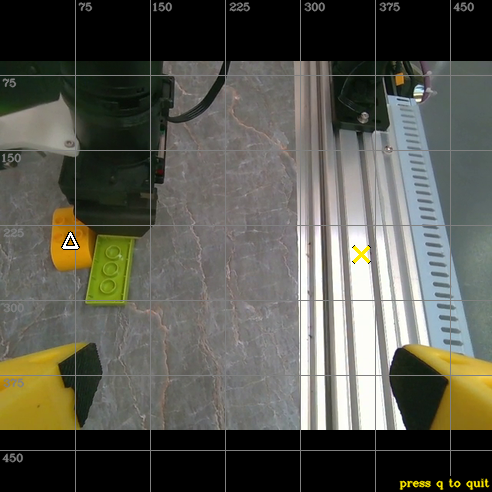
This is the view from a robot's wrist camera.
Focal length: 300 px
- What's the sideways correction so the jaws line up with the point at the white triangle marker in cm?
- My estimate is 15.6cm to the left.
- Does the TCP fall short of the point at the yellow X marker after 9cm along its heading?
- yes
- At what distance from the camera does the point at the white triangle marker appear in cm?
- That's 26.6cm.
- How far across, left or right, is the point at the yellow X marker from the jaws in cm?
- Probably 11.7cm to the right.
